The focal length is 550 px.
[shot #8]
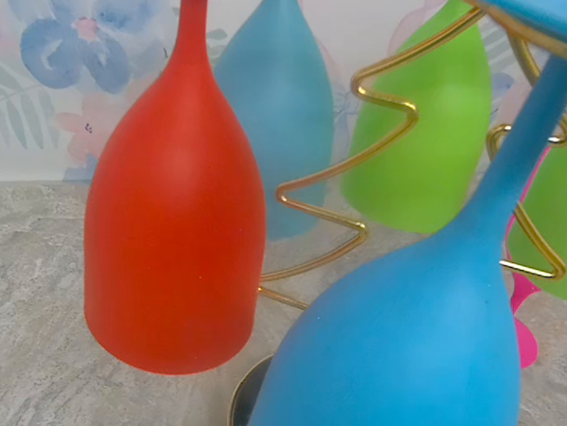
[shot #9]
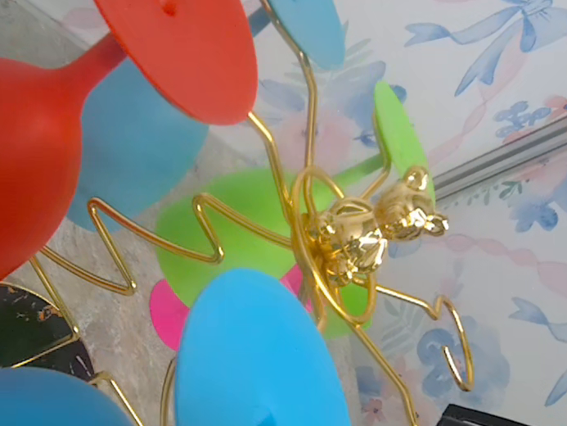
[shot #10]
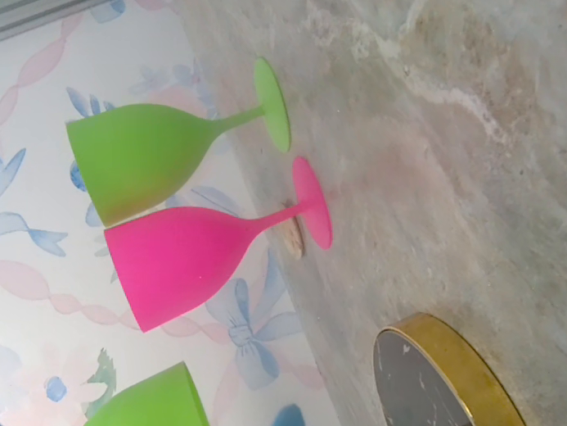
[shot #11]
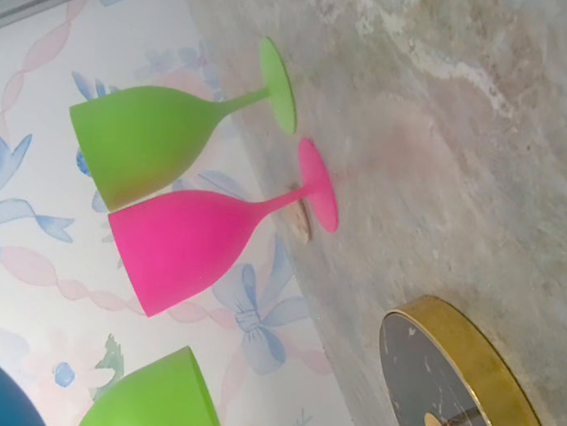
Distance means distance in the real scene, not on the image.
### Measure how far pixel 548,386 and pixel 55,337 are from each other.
roughly 631 millimetres

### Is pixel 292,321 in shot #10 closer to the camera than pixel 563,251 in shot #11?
no

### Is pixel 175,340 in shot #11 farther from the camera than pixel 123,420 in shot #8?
yes

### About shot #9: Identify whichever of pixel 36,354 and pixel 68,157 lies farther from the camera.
pixel 36,354

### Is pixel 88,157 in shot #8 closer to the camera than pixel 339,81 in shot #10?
no

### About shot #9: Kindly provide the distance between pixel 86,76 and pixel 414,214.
roughly 130 millimetres

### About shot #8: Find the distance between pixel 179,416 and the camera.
roughly 379 millimetres

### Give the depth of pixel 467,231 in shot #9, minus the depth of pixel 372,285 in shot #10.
549 millimetres

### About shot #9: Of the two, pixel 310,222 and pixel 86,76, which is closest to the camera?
pixel 86,76

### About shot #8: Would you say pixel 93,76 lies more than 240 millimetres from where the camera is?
yes

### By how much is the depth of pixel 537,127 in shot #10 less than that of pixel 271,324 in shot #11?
525 millimetres

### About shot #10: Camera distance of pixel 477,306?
roughly 262 millimetres

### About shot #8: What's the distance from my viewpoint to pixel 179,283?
roughly 215 millimetres

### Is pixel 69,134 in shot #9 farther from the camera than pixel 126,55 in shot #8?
no

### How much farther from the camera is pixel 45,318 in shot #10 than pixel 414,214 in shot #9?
478 millimetres

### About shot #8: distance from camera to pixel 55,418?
roughly 358 millimetres

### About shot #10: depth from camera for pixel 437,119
roughly 248 millimetres

